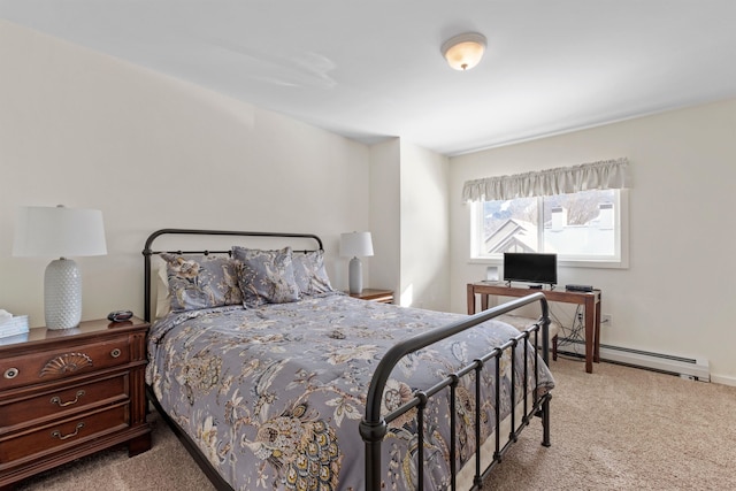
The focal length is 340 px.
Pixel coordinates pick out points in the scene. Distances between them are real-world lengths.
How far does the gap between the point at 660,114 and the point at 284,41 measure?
11.2 feet

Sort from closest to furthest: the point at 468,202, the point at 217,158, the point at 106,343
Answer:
the point at 106,343, the point at 217,158, the point at 468,202

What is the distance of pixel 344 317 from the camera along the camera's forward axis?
2.12 metres

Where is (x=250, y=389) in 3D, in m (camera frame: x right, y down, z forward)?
(-0.42, 0.52, 1.23)

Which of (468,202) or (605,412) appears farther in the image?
(468,202)

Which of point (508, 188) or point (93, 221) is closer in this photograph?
point (93, 221)

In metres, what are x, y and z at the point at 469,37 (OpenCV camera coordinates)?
(0.60, -1.22, 2.02)

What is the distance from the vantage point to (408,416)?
1055mm

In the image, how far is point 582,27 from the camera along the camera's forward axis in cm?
195

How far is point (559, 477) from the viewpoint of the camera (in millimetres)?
1691

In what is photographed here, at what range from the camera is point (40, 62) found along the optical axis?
2.07 metres

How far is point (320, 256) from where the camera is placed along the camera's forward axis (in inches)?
125

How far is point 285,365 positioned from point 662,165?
3.78 m

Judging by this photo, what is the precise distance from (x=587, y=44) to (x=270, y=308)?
2.63 meters

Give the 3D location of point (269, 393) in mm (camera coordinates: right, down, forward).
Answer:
(-331, 500, 1158)

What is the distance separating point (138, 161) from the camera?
2430 millimetres

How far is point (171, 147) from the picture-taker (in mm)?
2584

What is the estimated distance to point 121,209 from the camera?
2.35m

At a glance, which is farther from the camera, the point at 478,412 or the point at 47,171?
the point at 47,171

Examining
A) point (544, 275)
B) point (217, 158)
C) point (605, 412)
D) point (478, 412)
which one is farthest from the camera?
point (544, 275)

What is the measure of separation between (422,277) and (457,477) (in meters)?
2.97

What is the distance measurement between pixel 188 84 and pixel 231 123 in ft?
1.34

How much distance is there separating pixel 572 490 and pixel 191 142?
3235 millimetres
